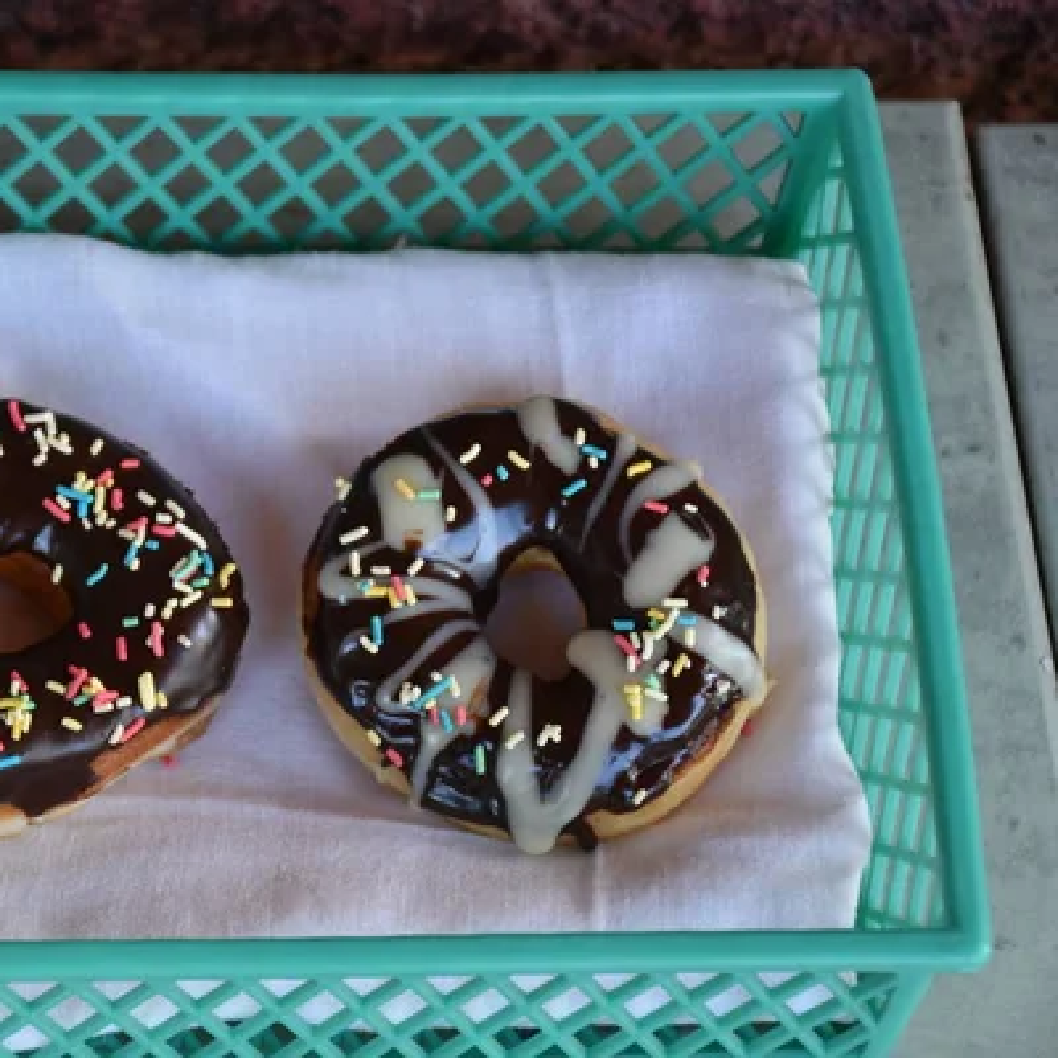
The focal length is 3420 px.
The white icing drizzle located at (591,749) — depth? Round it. 25in
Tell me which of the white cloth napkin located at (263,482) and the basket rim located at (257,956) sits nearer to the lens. the basket rim
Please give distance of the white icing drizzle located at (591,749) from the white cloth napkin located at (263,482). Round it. 4in
